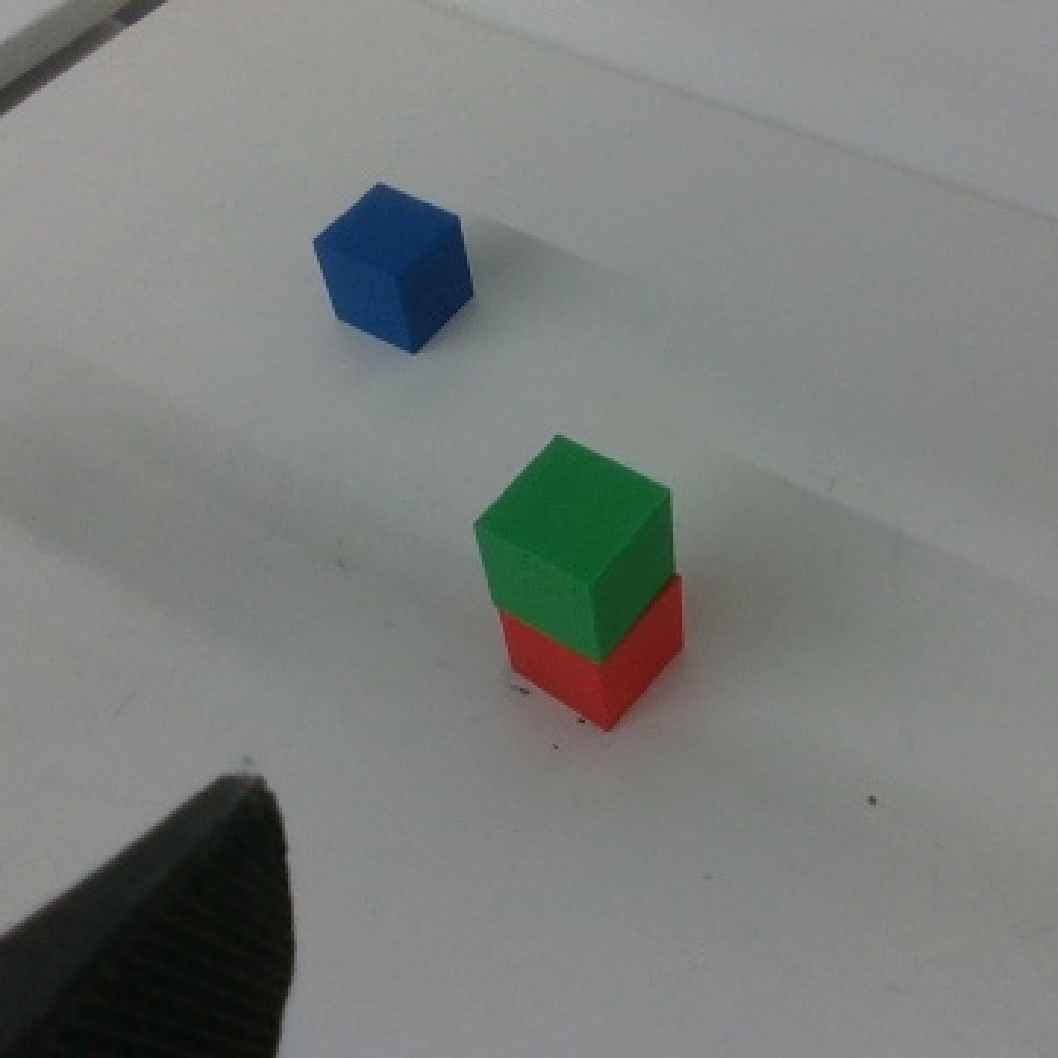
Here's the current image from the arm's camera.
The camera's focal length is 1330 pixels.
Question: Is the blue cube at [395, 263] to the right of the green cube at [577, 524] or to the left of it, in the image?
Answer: left

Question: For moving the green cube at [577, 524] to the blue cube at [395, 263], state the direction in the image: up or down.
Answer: up

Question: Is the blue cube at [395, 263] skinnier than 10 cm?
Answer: yes

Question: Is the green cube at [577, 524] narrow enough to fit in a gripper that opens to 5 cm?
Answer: no

